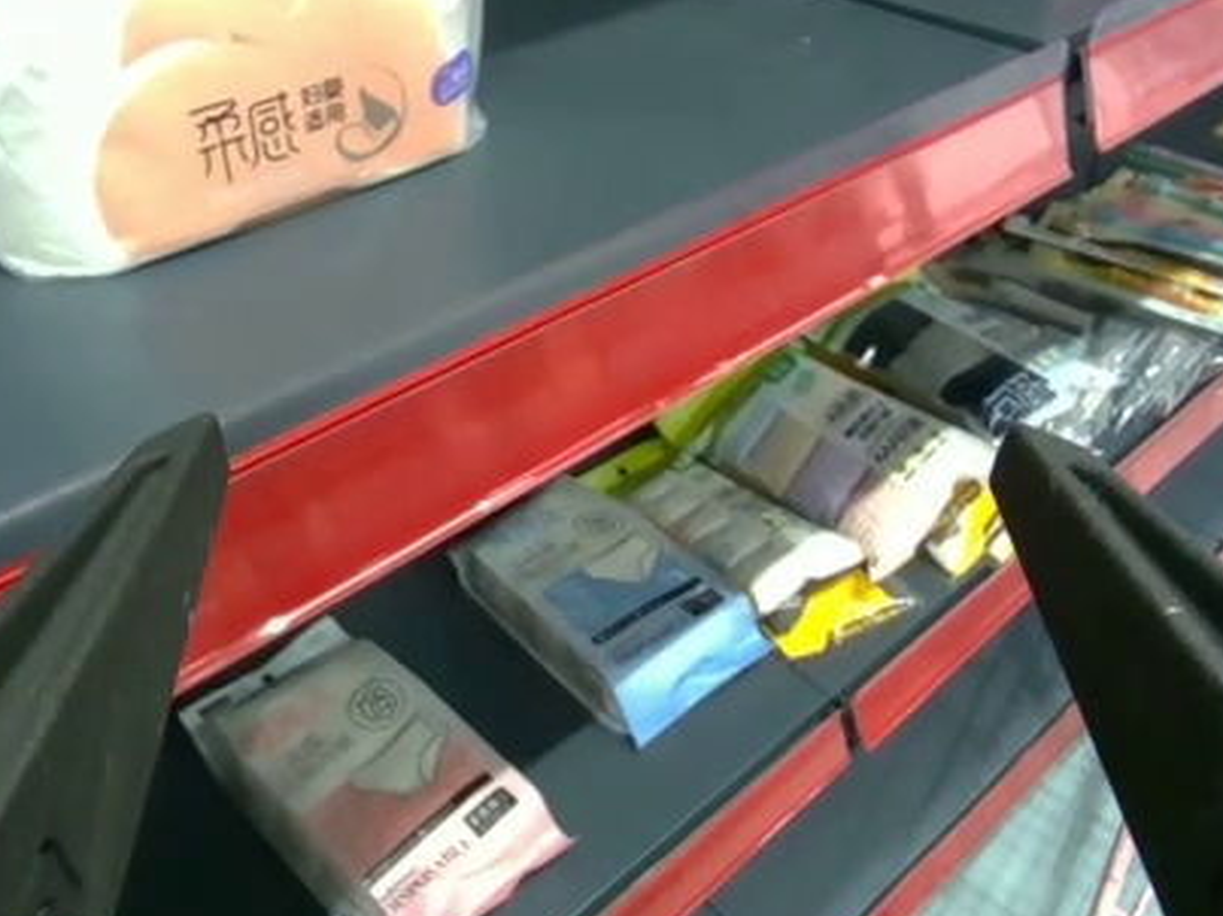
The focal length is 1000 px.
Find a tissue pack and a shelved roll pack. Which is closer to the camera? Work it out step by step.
Tissue pack: pixel (614, 605), depth ≈ 67.7 cm
Shelved roll pack: pixel (162, 83), depth ≈ 24.6 cm
Comparison: 24.6 < 67.7
Closer: shelved roll pack
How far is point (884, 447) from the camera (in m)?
0.744
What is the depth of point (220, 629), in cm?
22.3
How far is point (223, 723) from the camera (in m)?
0.651
